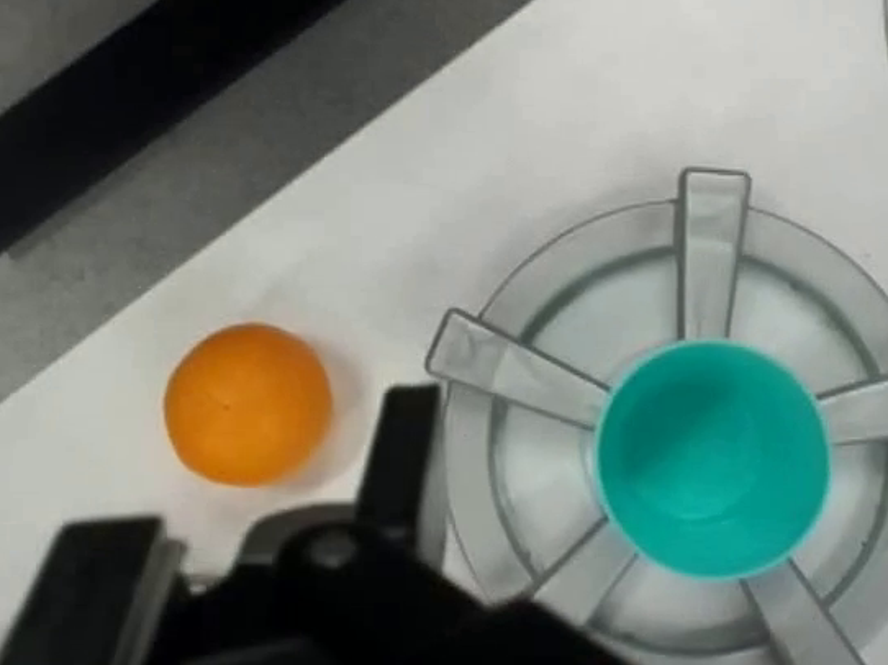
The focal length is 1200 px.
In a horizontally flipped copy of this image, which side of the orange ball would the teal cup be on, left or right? left
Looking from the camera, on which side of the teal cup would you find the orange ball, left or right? left
